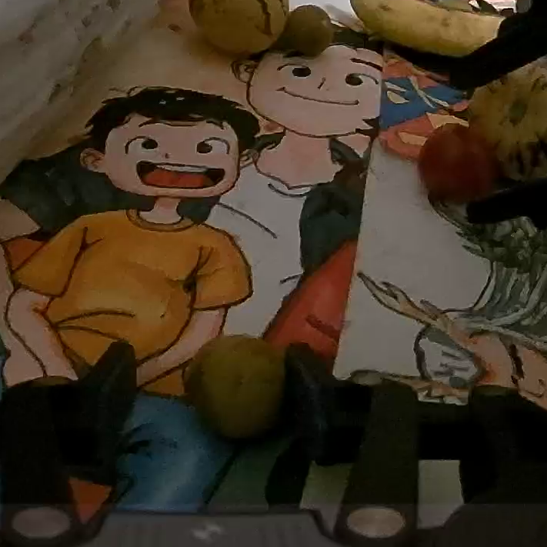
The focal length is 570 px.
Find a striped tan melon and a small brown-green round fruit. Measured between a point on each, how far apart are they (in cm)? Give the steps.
Striped tan melon: at (239, 3), depth ≈ 27.2 cm
Small brown-green round fruit: at (235, 378), depth ≈ 14.7 cm
Difference in the image plane ≈ 15.1 cm
Depth difference = 27.2 − 14.7 = 12.5 cm
Total distance = √(difference in the image plane² + depth difference²) = √(15.1² + 12.5²) = 19.6 cm
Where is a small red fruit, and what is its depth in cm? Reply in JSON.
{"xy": [457, 162], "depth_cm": 21.1}
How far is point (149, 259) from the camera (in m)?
0.20
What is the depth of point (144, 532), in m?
0.06
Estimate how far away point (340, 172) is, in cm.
23.8
